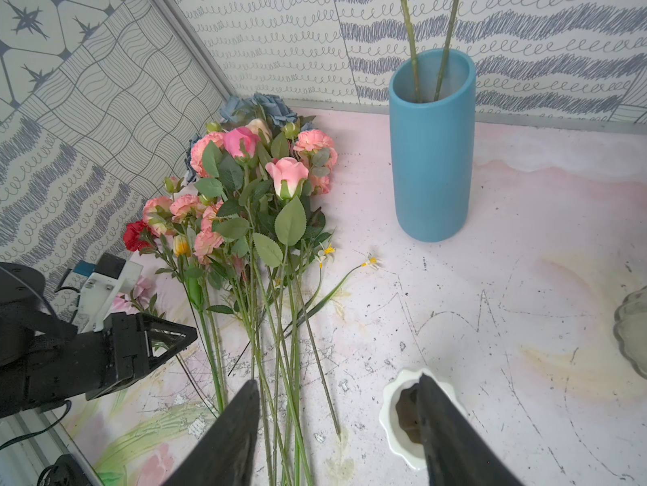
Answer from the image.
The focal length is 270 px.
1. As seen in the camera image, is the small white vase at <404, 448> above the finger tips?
No.
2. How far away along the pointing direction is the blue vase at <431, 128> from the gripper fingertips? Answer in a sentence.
I'd say 187 millimeters.
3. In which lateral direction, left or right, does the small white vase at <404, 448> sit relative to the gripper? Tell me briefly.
My answer: right.
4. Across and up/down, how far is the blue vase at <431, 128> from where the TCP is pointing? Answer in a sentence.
Slide 81 millimeters to the right and 61 millimeters up.
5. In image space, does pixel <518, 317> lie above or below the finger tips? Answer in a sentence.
In the shot, pixel <518, 317> is above the finger tips.
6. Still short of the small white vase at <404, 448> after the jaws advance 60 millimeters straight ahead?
no
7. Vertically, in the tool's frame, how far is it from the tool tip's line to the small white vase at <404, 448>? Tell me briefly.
Estimate: 90 millimeters down.
